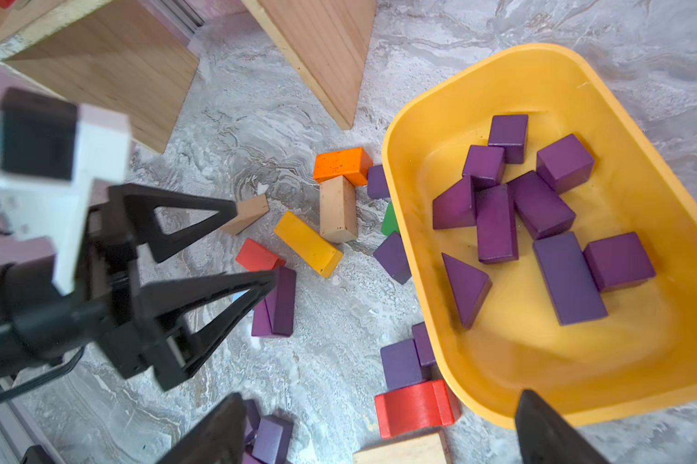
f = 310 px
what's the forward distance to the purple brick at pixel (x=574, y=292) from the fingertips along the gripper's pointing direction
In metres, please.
approx. 0.120 m
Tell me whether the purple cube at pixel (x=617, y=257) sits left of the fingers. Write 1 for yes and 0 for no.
0
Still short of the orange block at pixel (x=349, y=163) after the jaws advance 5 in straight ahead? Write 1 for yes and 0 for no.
1
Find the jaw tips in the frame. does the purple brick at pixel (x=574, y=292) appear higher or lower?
higher
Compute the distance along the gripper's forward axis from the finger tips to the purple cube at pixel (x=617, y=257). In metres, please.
approx. 0.117 m
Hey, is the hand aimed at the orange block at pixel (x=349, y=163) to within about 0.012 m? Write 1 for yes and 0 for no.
0
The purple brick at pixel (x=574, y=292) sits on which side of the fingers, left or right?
right
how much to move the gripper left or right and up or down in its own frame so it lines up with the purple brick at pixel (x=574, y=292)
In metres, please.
0.140 m right; 0.048 m down
